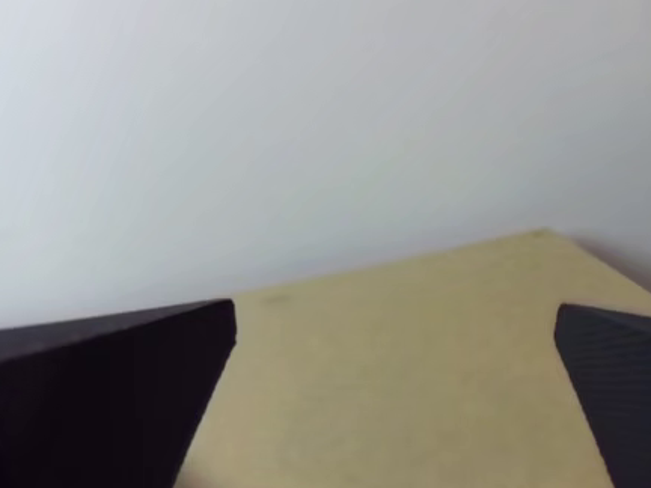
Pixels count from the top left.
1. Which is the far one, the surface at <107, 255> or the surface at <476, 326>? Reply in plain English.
The surface at <107, 255>.
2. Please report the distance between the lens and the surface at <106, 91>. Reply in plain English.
Somewhere near 21.5 inches.
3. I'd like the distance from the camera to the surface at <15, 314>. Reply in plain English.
Its depth is about 24.4 inches.
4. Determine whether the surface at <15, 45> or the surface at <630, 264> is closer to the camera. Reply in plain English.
The surface at <15, 45>, it seems.
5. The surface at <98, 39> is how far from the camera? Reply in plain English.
Roughly 20.8 inches.
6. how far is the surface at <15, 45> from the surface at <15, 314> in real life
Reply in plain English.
Roughly 13.7 inches in a straight line.
